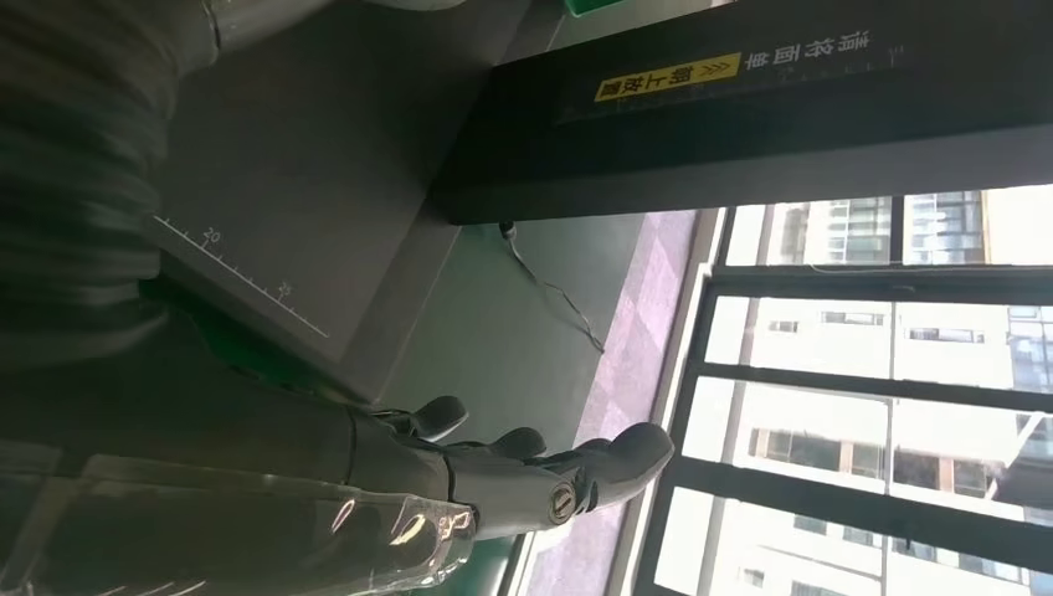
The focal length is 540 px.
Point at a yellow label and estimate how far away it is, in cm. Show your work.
Position in the image: (714, 68)
Opposite edges: (596, 92), (739, 64)
Span in the image = sqrt((739 - 596)^2 + (92 - 64)^2) = 146 px
Real span ≈ 8.6 cm
Distance = focal length * real span / span in the image = 540 * 8.6 / 146 = 31.8 cm
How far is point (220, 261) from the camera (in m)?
0.26
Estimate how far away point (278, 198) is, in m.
0.28
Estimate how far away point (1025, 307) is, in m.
2.04
